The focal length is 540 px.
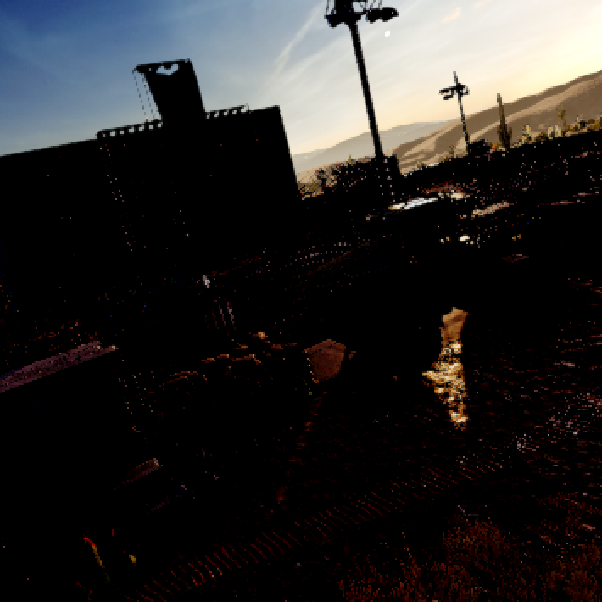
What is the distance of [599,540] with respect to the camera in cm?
801

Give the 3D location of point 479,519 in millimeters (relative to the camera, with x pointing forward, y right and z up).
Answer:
(8747, 2714, -3380)

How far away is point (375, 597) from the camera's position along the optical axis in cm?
780

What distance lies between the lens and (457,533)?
329 inches

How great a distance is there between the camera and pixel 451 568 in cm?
794

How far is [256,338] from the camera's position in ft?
52.1

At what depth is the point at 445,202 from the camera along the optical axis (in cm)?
1502

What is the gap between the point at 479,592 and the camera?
7385 mm

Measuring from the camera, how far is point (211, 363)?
50.4 ft

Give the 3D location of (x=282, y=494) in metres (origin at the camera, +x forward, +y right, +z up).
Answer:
(10.74, -0.42, -3.77)

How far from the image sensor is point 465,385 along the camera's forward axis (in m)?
13.5
